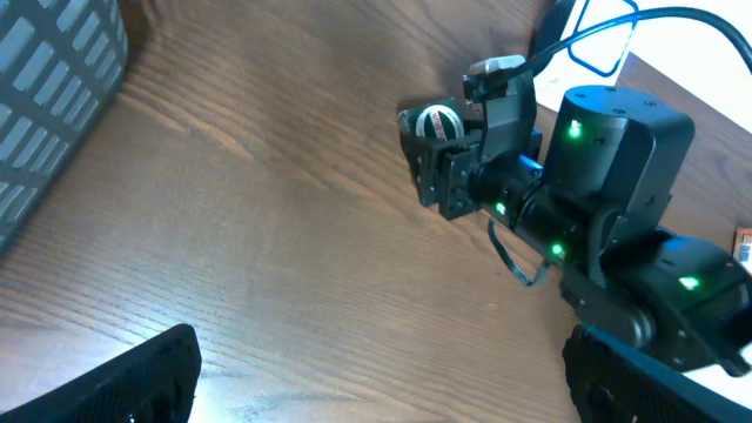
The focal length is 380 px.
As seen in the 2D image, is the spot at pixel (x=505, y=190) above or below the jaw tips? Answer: above
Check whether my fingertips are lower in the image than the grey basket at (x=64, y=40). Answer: yes
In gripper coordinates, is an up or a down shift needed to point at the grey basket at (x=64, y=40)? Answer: up
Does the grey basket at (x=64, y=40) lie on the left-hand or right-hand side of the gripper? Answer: left
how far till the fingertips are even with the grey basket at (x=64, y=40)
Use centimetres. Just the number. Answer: 14.9
